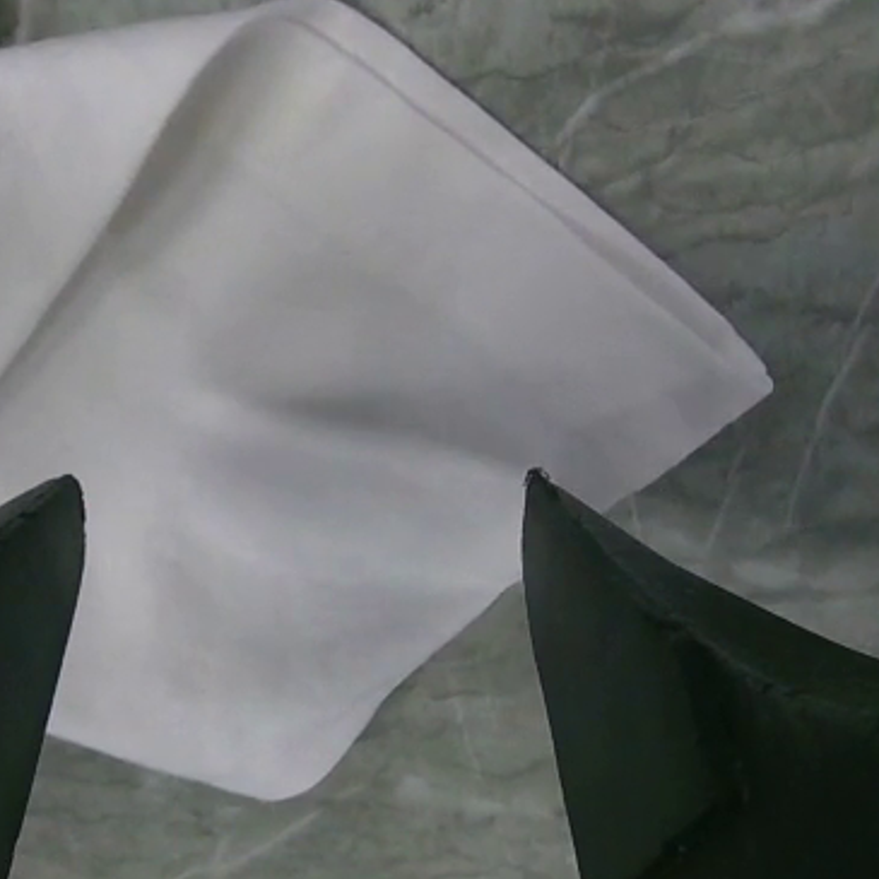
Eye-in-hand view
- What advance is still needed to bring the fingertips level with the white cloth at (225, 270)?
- 0.041 meters
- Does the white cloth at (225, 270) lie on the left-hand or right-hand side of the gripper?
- left
